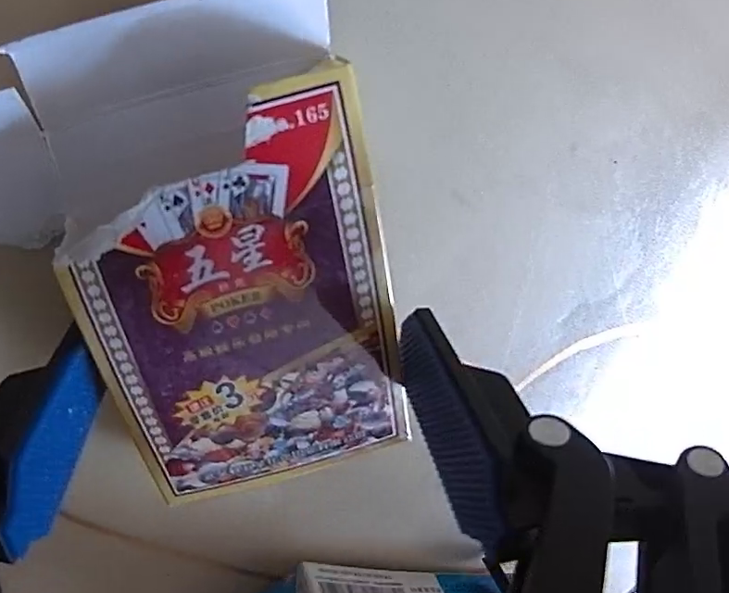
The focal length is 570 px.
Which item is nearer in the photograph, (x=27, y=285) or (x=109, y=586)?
(x=27, y=285)

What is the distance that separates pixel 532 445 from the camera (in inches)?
3.16

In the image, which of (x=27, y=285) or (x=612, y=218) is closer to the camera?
(x=27, y=285)

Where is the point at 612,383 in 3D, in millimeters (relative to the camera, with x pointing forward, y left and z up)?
(193, -91, -34)

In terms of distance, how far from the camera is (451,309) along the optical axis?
0.494 ft

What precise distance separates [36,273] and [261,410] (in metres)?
0.058

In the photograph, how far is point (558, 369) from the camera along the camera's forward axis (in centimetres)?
17.8

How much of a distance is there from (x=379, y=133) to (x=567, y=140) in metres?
0.053

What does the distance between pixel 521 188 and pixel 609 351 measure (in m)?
0.078

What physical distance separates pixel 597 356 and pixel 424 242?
86 mm

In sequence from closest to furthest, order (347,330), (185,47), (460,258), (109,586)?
1. (185,47)
2. (347,330)
3. (460,258)
4. (109,586)

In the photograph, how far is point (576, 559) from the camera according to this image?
61mm

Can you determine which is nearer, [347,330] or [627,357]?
[347,330]

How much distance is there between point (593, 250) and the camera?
0.159 metres

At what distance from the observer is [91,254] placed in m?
0.087

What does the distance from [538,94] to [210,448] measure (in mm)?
111

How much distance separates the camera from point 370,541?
0.623 feet

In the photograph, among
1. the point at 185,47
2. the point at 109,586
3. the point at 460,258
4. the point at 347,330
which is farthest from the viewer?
the point at 109,586

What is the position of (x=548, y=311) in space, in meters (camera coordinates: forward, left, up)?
(0.164, -0.055, -0.006)

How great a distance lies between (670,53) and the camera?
0.450 feet

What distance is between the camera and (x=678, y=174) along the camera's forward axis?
158mm

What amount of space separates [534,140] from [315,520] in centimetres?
13.0

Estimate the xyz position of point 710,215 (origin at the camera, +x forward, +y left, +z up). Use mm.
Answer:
(173, -123, 21)
